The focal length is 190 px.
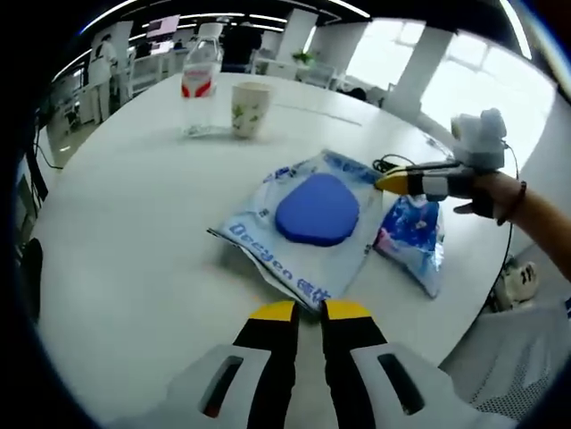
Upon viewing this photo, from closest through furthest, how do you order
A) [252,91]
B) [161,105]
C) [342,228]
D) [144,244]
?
1. [144,244]
2. [342,228]
3. [252,91]
4. [161,105]

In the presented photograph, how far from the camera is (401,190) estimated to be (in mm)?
215

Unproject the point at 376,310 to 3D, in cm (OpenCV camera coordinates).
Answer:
(6.4, 8.0, 14.5)

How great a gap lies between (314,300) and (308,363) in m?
0.047

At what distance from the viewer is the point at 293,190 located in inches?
7.75

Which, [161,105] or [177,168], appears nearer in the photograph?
[177,168]

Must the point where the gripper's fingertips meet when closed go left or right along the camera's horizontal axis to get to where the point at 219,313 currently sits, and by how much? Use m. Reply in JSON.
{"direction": "left", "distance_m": 0.056}

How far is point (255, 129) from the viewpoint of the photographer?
255 mm

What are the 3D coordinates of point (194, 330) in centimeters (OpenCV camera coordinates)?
(-7.3, 7.4, 9.5)

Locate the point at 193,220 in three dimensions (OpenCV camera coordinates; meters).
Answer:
(-0.100, 0.000, 0.149)

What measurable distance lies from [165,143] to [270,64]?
3018mm

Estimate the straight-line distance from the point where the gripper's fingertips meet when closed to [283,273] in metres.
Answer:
0.019

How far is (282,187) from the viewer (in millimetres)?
201

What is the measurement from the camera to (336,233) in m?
0.174

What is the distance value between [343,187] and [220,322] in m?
0.192

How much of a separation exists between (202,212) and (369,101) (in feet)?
9.664

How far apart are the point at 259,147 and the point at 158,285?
0.221 m

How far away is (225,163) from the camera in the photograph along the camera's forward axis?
0.212 metres

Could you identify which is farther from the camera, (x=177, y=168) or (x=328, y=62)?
(x=328, y=62)

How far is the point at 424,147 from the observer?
29.17 inches

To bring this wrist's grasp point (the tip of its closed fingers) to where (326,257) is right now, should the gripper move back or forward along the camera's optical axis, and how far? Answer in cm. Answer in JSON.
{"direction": "forward", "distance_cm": 3.6}

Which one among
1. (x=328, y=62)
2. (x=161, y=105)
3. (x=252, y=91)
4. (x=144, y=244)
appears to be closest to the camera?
(x=144, y=244)

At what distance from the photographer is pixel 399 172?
22.1 centimetres

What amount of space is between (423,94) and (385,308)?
309.8cm

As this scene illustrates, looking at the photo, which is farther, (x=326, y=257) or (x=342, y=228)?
(x=342, y=228)

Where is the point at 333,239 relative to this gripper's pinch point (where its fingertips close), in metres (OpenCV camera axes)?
(0.029, -0.032, 0.045)

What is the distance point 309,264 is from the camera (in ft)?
0.493
